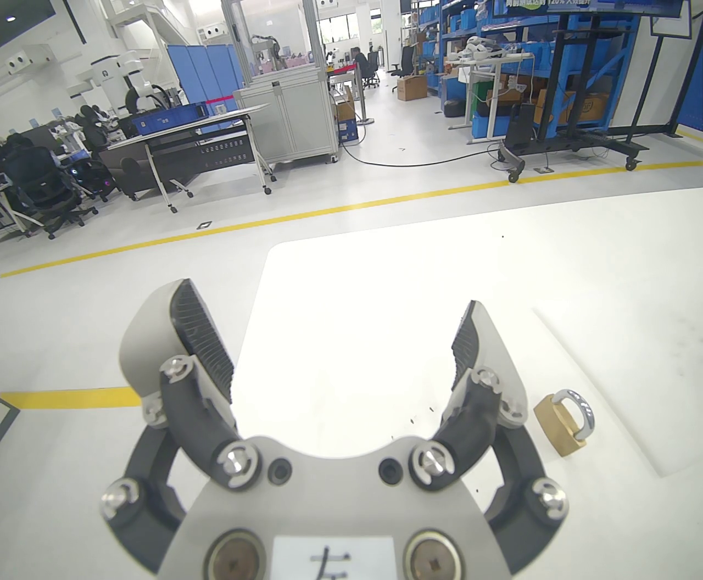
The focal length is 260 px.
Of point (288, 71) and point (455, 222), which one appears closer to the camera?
point (455, 222)

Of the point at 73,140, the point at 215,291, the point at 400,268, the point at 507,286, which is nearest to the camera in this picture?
the point at 507,286

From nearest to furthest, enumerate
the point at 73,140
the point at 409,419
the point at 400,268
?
1. the point at 409,419
2. the point at 400,268
3. the point at 73,140

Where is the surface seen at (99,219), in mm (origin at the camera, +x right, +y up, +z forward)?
(-2928, 841, 3015)

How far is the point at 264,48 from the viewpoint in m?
2.425

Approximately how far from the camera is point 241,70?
2443 millimetres

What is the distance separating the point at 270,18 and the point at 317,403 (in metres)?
3.473

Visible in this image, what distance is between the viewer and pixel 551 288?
34.2 cm

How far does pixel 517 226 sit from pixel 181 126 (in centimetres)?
272.4

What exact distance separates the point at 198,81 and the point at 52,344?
18.862 ft

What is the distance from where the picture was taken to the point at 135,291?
5.830 ft

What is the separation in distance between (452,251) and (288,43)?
317.1 centimetres

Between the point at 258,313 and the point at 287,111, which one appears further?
the point at 287,111

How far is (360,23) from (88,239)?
6.589 m

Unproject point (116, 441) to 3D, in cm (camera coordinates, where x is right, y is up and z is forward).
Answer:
(-93.1, -62.6, 102.1)

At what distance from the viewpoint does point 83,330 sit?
158.7 cm

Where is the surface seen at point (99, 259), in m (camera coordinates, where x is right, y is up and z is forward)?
(-2.161, 0.269, 2.235)

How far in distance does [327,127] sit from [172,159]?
1.590 meters

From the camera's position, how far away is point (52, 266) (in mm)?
2338

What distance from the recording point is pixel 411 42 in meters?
5.453

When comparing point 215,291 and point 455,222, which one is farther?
point 215,291

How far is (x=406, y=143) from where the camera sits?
2.958 m

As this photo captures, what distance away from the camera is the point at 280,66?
2.484m
